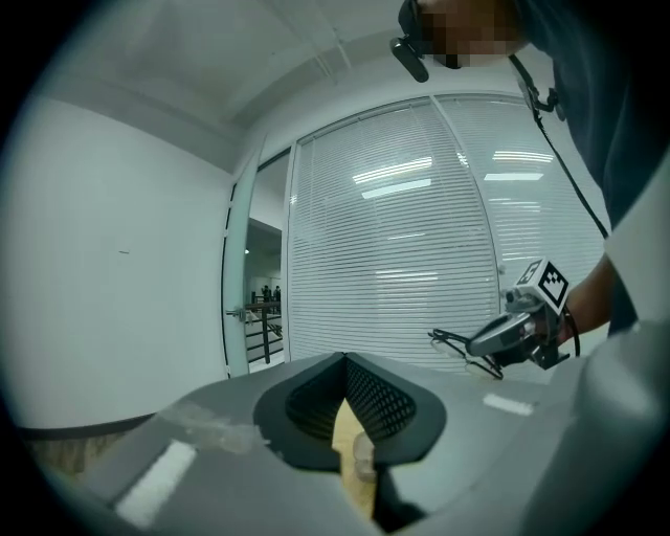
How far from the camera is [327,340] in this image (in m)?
0.799

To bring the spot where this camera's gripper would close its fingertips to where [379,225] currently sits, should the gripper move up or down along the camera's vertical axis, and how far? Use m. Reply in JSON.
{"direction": "up", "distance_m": 0.262}

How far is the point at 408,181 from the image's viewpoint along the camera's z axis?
2.295 feet

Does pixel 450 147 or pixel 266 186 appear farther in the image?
pixel 266 186

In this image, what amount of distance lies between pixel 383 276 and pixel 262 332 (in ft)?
6.257

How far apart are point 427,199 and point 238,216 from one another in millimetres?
1194

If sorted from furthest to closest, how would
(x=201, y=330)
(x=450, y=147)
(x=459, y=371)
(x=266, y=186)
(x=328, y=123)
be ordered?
(x=266, y=186), (x=201, y=330), (x=328, y=123), (x=450, y=147), (x=459, y=371)

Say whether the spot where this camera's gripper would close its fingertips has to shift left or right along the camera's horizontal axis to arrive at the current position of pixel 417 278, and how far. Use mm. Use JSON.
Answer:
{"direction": "right", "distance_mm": 344}

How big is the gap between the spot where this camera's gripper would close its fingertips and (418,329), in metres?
0.655

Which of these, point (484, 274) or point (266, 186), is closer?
point (484, 274)

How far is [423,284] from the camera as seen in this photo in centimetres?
63.6

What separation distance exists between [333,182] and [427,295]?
80.9 cm

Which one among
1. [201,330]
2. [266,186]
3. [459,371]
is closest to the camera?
[459,371]

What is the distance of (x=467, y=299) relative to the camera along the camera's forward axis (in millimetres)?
547

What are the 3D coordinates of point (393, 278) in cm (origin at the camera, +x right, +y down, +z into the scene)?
(25.5, 5.0, 69.7)

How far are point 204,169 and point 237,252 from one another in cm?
122.5

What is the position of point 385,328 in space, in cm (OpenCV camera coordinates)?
(22.3, 27.8, 68.4)

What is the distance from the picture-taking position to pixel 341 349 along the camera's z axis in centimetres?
75.8

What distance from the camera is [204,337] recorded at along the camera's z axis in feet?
3.718

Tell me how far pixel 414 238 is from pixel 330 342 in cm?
67.0

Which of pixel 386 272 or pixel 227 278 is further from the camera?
pixel 227 278

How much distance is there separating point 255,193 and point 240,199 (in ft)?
3.291

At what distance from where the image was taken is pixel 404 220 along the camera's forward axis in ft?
2.289

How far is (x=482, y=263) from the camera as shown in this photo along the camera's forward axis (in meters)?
0.531

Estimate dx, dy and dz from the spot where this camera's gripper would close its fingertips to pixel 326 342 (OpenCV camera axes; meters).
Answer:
(-0.068, 0.350, 0.691)

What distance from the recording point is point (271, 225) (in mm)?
2117

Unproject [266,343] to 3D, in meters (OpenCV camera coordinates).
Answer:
(-0.967, 1.041, 1.934)
